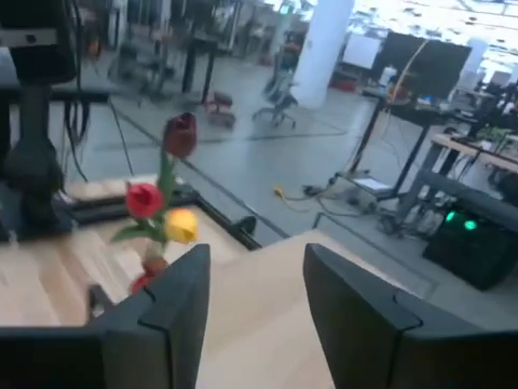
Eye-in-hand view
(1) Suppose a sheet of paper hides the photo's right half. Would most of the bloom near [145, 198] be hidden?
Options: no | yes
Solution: no
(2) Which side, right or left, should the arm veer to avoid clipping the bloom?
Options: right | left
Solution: right
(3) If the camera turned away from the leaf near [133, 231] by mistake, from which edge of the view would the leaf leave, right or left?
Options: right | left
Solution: left
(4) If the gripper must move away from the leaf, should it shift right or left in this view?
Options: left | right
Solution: right
